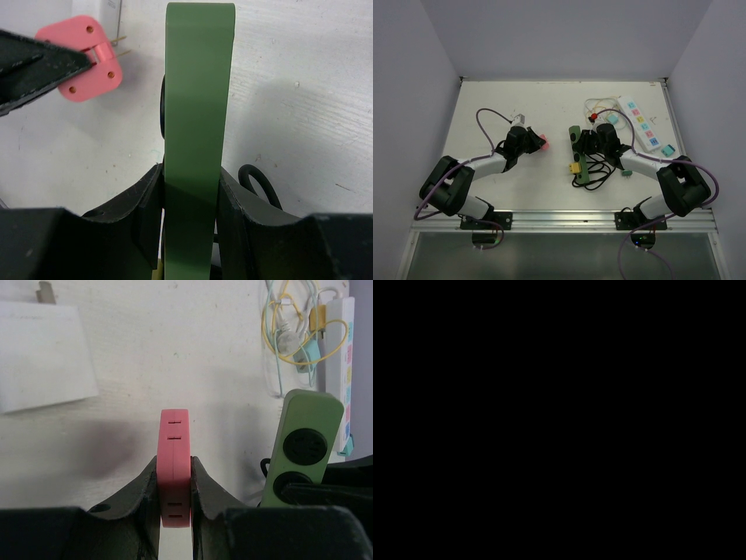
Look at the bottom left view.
**The length of the pink plug at (174,440) is what, in m? Tell me briefly.**
Around 0.066 metres, longest side.

**For my lab report, what is the width of the pink plug at (174,440), in m? Tell me briefly.**
0.016 metres wide.

**Based on this photo, what's the distance between the pink plug at (174,440) and the white adapter at (41,356), in m? Tell me briefly.**
About 0.087 metres.

**The white adapter at (41,356) — depth, in m? Tell me briefly.**
Approximately 0.123 metres.

